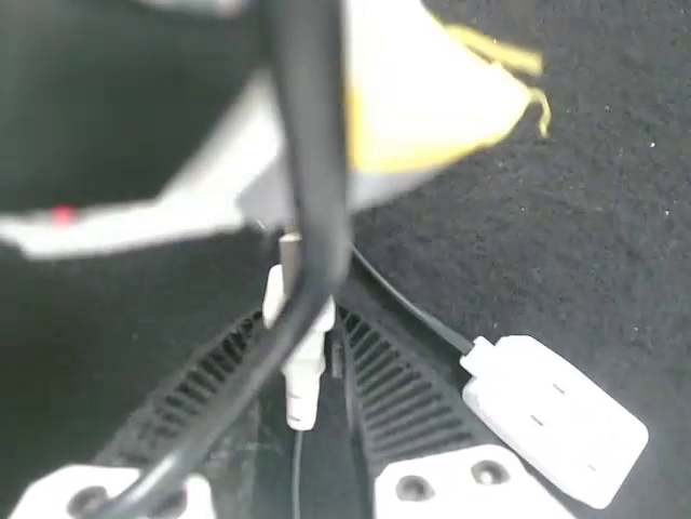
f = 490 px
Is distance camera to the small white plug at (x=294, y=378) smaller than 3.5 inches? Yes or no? no
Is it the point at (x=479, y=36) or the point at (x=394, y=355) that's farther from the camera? the point at (x=479, y=36)
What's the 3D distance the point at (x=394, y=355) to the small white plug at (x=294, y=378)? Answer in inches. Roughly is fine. 1 inch
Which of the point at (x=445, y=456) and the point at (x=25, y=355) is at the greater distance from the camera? the point at (x=25, y=355)
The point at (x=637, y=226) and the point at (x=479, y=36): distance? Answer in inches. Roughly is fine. 4 inches
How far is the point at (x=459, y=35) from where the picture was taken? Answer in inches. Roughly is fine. 7 inches
